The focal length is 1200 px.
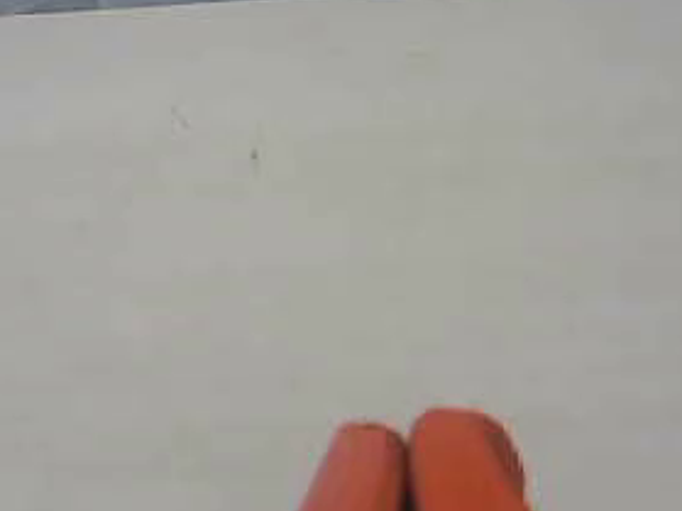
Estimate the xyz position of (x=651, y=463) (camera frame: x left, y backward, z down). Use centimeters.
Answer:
(-9.6, -37.4, 6.4)

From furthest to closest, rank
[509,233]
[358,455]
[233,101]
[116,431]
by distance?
[233,101] → [509,233] → [116,431] → [358,455]

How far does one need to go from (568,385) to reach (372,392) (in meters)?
0.066

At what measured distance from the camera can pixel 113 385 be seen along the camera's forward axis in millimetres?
428

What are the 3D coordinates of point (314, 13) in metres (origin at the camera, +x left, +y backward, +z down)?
(0.015, -0.669, -0.136)

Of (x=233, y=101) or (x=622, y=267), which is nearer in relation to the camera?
(x=622, y=267)

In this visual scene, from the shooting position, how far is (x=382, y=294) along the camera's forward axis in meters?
0.456

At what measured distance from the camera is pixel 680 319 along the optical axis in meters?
0.429

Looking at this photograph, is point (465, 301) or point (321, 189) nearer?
point (465, 301)

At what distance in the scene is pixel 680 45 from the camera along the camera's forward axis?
0.603 metres

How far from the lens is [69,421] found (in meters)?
0.414

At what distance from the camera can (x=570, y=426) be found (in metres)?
0.390

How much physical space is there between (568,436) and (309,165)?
0.653 ft

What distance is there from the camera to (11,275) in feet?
1.604

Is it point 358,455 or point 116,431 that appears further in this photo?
point 116,431

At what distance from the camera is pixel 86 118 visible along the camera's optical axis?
591 mm

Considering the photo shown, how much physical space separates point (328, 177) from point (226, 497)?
18.6 centimetres

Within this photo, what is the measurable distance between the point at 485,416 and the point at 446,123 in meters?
0.199

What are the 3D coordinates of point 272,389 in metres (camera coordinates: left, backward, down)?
(0.023, -0.417, 0.046)

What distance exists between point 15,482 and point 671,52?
0.379 meters

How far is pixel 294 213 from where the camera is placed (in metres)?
0.507

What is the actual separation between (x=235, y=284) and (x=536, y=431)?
0.138 meters

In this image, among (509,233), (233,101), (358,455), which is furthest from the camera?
(233,101)
